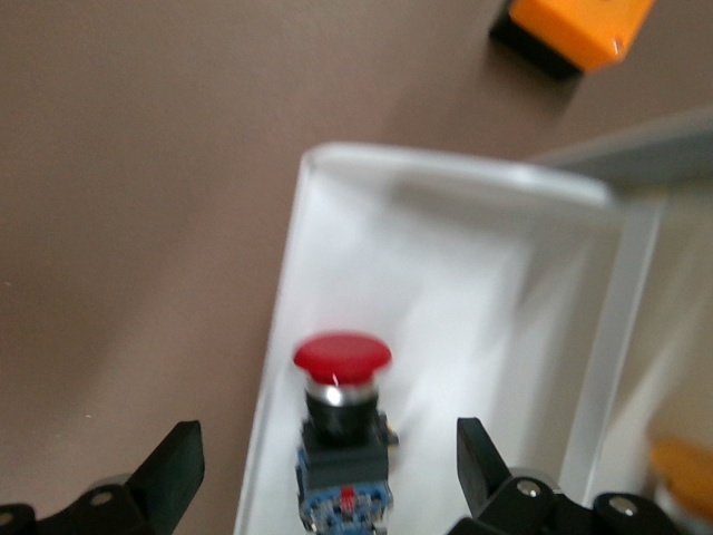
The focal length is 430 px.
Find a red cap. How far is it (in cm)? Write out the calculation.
Location: (338, 359)
Endpoints: (294, 358), (390, 358)
Size in the image = 390 - 294 = 96 px
Real size ~ 3.9 cm
Distance = focal length * real size / size in the image = 430 * 3.9 / 96 = 17.5 cm
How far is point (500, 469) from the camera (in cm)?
11.5
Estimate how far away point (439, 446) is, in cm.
23.0
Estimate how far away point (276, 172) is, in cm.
32.0
